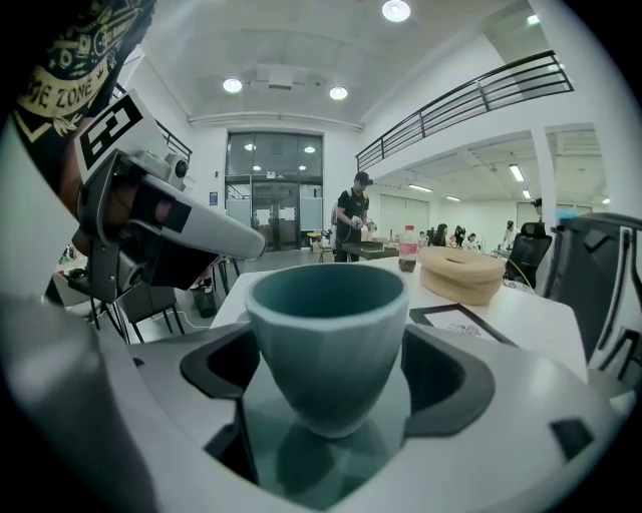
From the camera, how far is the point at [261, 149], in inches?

About 190.7 in

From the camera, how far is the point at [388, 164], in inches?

About 147.3 in

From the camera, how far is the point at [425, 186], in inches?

About 181.8 in

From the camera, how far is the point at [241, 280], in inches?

About 17.6 in

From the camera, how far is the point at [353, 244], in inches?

About 75.6 in

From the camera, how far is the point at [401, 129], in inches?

About 118.7 in

